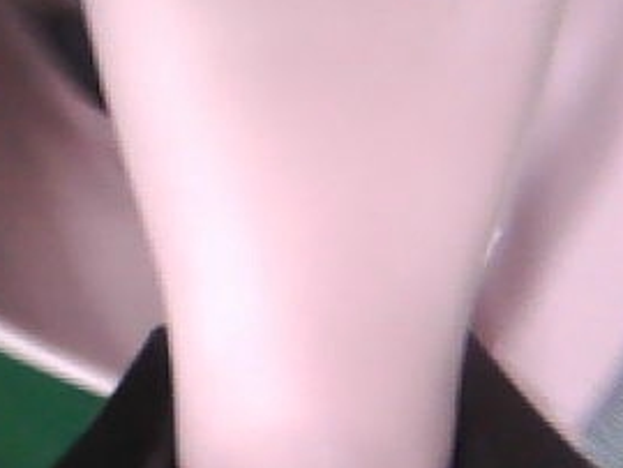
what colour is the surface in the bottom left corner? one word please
green
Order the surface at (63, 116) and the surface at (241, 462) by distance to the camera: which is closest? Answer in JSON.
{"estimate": "surface at (241, 462)"}
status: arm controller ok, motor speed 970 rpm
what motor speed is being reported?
970 rpm
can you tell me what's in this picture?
a blurry close-up of a smooth, pale pink object filling the middle, with dark parts on both sides at the bottom, more pale pink surfaces behind it and a bit of green in the lower left.
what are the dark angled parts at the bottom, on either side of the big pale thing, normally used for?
they look like gripper jaws, which are used for grabbing and holding things.
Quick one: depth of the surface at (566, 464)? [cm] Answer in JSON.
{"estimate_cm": 9.0}
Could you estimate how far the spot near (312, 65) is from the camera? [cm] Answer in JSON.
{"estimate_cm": 8.6}
